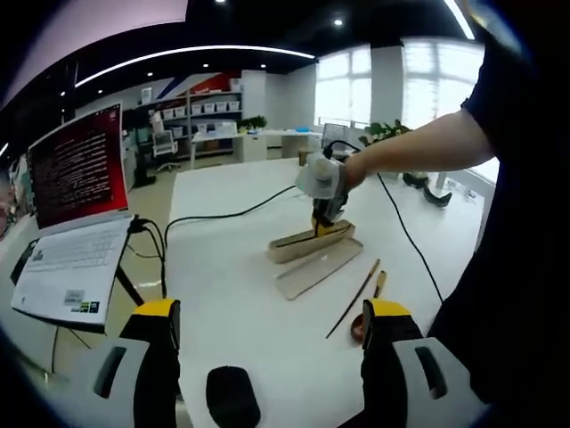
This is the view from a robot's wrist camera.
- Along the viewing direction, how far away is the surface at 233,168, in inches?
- ~40.7 in
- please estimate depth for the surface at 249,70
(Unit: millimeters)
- ~4306 mm
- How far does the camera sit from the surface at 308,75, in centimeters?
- ~383.9 cm
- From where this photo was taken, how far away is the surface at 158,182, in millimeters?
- ~3215 mm
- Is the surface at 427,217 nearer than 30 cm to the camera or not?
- no
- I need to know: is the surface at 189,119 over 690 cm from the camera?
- no
